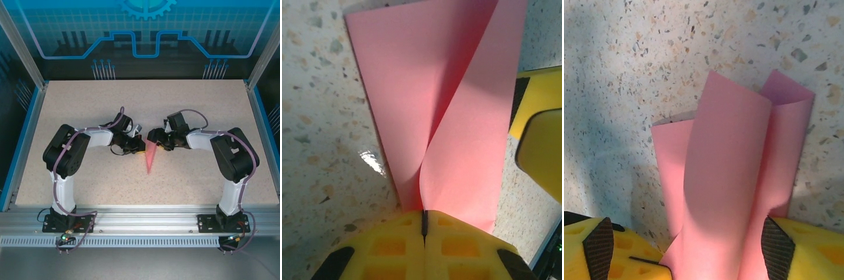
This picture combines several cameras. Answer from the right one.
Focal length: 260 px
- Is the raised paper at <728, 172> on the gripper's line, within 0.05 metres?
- yes
